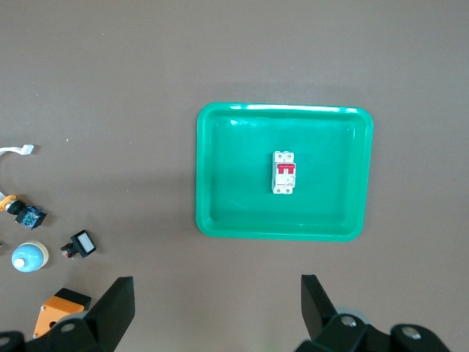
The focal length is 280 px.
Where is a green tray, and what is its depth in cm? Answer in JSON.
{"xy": [327, 138], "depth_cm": 56.0}
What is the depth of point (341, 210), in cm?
58.1
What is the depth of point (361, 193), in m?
0.549
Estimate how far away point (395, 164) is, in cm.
56.3
